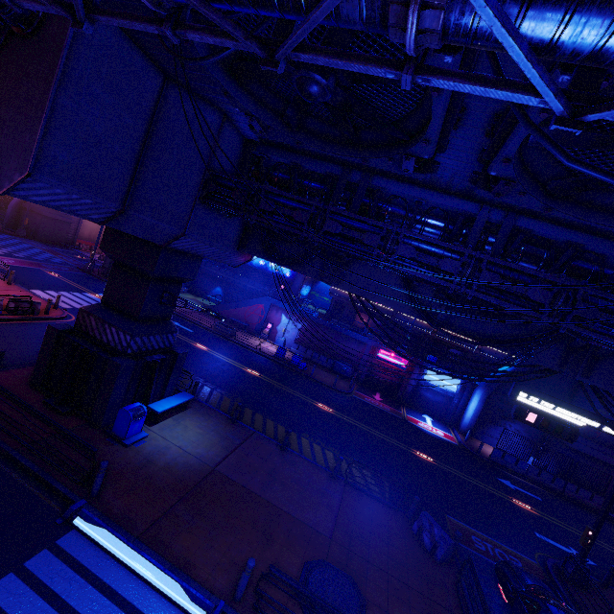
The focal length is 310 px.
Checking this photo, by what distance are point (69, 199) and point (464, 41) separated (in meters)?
10.7

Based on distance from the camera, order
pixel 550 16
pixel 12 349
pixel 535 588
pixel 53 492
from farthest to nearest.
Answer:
pixel 12 349 → pixel 535 588 → pixel 53 492 → pixel 550 16

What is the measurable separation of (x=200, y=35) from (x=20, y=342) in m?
19.4

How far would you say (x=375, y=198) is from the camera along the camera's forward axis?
11539mm

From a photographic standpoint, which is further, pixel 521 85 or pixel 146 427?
pixel 146 427

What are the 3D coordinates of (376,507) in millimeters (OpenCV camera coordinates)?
(3053, 8781, 13477)

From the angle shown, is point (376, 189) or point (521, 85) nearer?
point (521, 85)

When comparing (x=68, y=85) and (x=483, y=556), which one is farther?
(x=483, y=556)

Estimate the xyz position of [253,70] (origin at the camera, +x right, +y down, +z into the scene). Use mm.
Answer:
(-1117, -4959, 6438)

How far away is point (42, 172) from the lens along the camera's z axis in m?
7.95

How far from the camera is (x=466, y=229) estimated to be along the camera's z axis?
37.7 feet

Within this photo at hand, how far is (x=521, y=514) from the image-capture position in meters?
18.2

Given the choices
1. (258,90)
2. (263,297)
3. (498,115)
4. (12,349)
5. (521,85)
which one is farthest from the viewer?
(263,297)

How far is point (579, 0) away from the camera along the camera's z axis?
1.73m

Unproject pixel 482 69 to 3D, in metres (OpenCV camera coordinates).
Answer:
(3.07, -4.16, 5.38)

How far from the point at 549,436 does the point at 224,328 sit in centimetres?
3016

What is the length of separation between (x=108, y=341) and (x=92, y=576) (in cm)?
783

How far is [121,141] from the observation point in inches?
374

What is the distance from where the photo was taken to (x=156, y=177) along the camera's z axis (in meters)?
10.6

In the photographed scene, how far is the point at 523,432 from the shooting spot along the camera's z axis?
27812 mm

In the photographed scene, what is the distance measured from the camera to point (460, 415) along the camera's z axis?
30891mm

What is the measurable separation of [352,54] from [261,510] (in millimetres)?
12626

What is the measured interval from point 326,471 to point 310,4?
1600 cm
